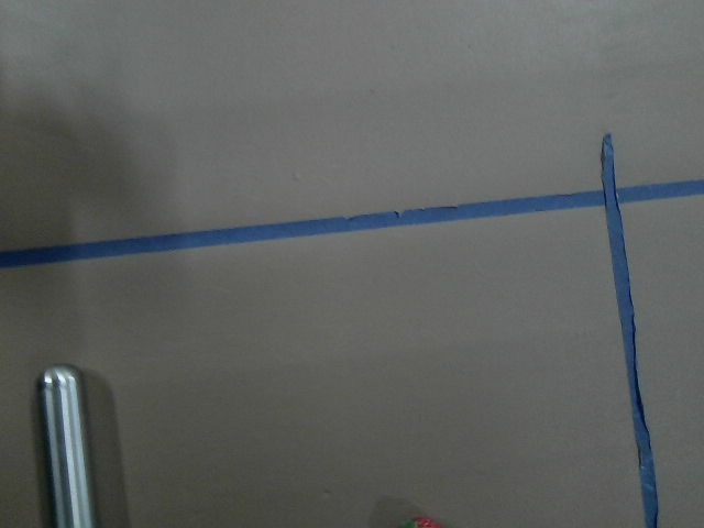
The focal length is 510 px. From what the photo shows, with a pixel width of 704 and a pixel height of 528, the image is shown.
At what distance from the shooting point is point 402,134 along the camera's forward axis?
1.086 feet

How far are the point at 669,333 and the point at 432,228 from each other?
170 millimetres

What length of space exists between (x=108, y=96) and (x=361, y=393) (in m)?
0.247

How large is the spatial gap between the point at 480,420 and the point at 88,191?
28.6cm

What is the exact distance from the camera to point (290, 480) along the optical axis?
318 mm

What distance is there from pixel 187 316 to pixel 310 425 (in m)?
0.103

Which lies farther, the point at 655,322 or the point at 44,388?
the point at 655,322

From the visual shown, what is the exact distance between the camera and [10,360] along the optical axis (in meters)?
0.313

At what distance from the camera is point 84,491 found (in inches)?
12.06

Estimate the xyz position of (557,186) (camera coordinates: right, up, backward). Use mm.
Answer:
(134, 53, -335)

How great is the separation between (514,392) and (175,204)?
24.6 cm

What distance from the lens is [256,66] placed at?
328 mm

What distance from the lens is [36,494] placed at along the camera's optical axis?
309 millimetres

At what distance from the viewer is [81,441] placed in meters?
0.309

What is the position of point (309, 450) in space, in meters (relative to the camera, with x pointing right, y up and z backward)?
(-0.027, -0.115, -0.320)

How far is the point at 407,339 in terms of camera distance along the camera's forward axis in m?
0.326

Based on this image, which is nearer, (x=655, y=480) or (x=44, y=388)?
(x=44, y=388)

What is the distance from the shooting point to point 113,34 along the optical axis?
32.5 centimetres

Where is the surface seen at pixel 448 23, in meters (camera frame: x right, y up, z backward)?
(0.063, 0.160, -0.336)

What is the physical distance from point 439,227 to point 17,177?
26.8 cm
